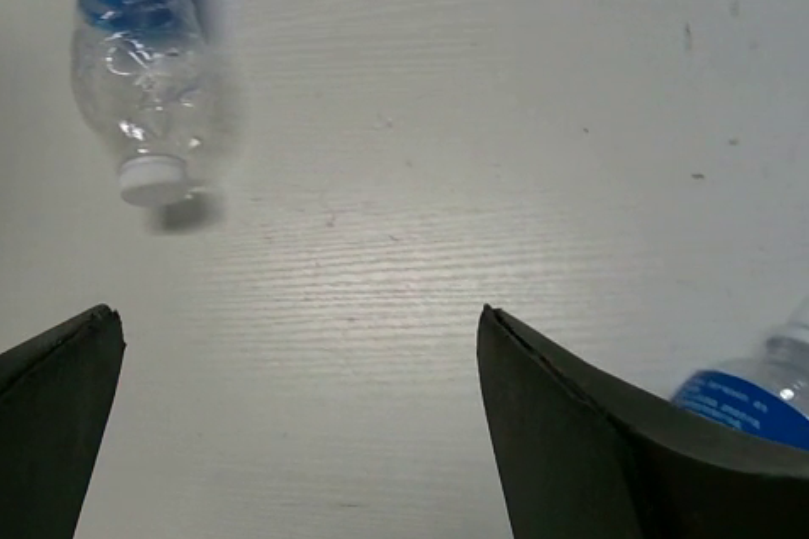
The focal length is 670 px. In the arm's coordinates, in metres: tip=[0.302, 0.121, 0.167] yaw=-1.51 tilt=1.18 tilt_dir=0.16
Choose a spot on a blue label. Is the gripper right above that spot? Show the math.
Blue label: pixel (719, 397)
Spot straight below the gripper: (391, 384)
Offset right in the image ≈ 0.118 m
Offset up in the image ≈ -0.010 m
Image right, in the arm's axes = (cos(yaw), sin(yaw)) = (cos(-1.51), sin(-1.51)) = (0.061, -0.998)
Image up, in the arm's axes = (-sin(yaw), cos(yaw)) = (0.998, 0.061)
Move = offset right × image right + offset up × image up = 0.118 × (0.061, -0.998) + (-0.010) × (0.998, 0.061) = (-0.003, -0.118) m
Target = tip + move = (0.302, 0.121) + (-0.003, -0.118) = (0.299, 0.003) m
Length of the move = √((-0.003)² + (-0.118)²) = 0.118 m
Lined up (within 0.02 m)? 0.118 ≥ 0.02, so no
